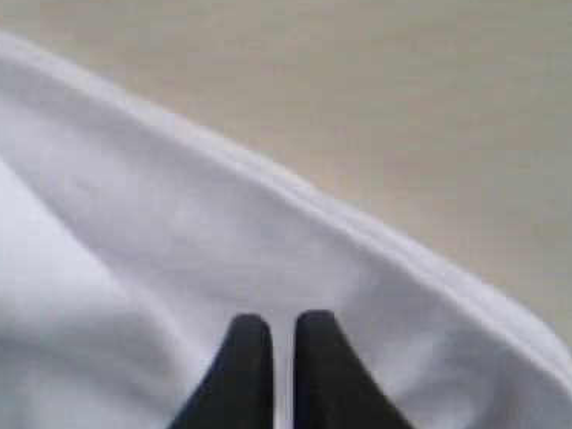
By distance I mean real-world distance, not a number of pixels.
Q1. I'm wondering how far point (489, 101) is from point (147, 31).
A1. approx. 6 centimetres

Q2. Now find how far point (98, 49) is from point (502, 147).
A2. approx. 7 centimetres

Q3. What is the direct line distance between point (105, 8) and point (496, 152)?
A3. approx. 7 centimetres

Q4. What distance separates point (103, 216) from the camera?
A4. approx. 15 centimetres

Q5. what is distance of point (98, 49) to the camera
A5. approx. 13 centimetres

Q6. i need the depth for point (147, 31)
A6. approx. 13 centimetres

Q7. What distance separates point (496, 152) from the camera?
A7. approx. 13 centimetres

